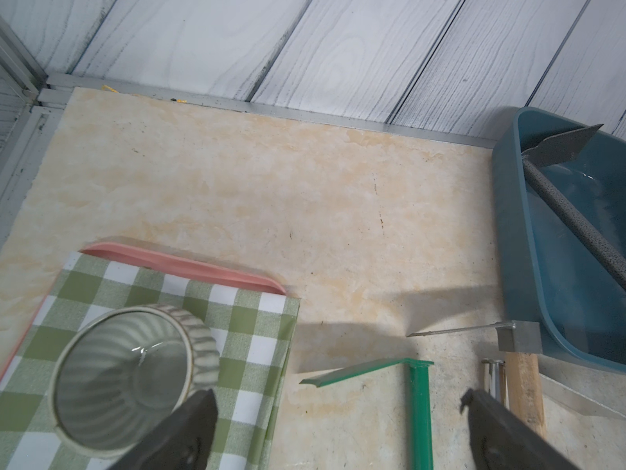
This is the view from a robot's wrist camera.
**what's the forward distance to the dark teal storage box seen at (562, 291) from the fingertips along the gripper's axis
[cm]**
24.5 centimeters

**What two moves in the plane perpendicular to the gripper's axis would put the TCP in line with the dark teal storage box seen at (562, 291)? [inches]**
12.9 inches right, then 5.2 inches down

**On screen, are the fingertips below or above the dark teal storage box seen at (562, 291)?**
below

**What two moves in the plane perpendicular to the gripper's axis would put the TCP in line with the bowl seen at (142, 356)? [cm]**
17.3 centimeters left, then 10.3 centimeters down

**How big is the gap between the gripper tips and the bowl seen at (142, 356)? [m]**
0.229 meters

